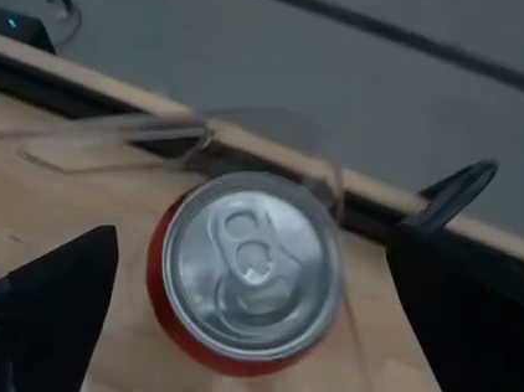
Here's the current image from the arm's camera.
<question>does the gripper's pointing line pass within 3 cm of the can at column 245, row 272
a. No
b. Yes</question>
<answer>b</answer>
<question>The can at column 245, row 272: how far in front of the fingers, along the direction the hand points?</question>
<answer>0.006 m</answer>
